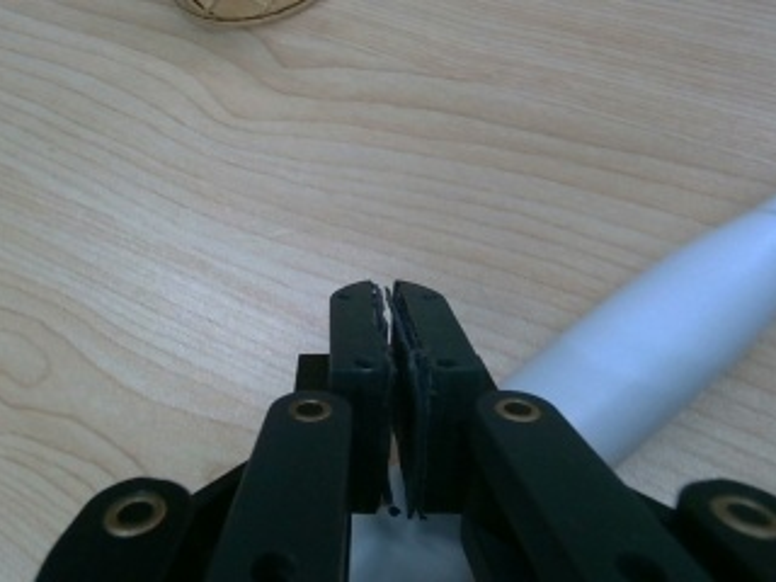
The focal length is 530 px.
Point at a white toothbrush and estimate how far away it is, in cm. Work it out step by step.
Position in the image: (699, 301)
Opposite edges: (672, 256), (745, 346)
Apparent span = sqrt((745 - 672)**2 + (346 - 256)**2) = 116 px
True span ~ 2.4 cm
Depth = focal length * true span / apparent span = 530 * 2.4 / 116 = 11.0 cm
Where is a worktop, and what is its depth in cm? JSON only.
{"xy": [127, 207], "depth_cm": 15.6}
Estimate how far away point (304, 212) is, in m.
0.145
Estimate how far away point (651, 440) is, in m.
0.098
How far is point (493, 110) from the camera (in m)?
0.151
